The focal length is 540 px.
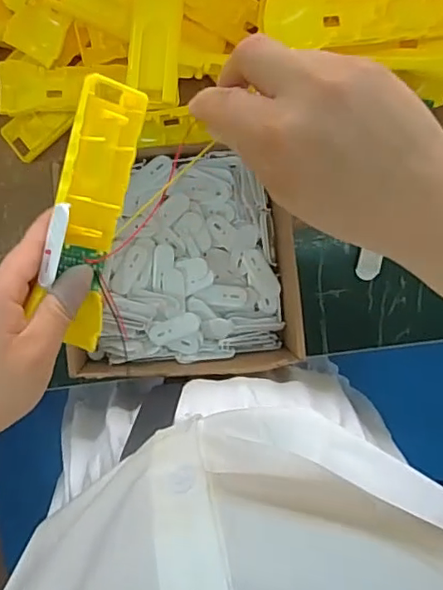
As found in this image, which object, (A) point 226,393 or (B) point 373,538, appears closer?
(B) point 373,538

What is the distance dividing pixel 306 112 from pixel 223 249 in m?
0.304

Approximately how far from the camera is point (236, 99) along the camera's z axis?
23.6cm

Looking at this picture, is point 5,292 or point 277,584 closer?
point 277,584

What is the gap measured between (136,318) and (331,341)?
0.617 ft

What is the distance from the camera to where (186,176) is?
49.5 centimetres

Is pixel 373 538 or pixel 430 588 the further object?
pixel 373 538

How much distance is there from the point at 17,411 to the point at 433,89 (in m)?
0.449

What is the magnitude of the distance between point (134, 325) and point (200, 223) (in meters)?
0.112

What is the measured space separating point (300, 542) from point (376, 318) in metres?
0.325

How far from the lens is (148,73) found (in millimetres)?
410

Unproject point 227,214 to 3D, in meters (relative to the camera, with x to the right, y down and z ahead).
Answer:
(0.003, -0.078, 0.510)

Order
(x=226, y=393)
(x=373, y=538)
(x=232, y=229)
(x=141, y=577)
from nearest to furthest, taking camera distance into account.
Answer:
(x=141, y=577) < (x=373, y=538) < (x=226, y=393) < (x=232, y=229)

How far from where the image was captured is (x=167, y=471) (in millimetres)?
276

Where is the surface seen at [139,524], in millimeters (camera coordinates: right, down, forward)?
(-39, 101, 253)

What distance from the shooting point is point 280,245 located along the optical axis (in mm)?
514

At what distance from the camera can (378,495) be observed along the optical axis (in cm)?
32.1

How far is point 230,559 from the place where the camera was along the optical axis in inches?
9.48

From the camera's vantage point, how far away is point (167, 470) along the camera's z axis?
27.7 centimetres

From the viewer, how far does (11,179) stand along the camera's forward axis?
50.5 cm

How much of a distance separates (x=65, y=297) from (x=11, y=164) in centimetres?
27.1

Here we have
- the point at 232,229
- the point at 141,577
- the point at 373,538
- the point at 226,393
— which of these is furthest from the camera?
the point at 232,229

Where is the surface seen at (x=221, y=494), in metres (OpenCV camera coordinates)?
(-0.003, 0.091, 0.271)
